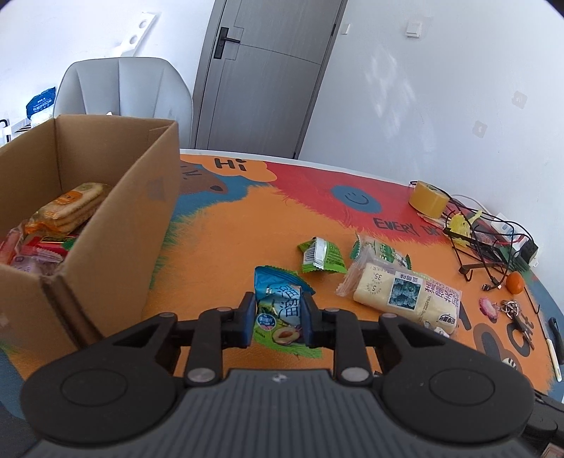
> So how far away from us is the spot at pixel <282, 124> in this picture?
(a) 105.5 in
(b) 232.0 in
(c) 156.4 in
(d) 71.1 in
d
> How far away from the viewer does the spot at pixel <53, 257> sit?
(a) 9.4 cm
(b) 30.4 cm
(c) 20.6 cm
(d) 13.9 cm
d
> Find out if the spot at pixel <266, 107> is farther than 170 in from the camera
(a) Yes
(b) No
b
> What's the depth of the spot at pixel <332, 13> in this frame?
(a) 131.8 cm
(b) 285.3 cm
a
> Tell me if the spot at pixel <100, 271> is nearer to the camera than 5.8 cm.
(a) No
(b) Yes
a
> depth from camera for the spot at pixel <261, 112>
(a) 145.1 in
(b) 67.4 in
b
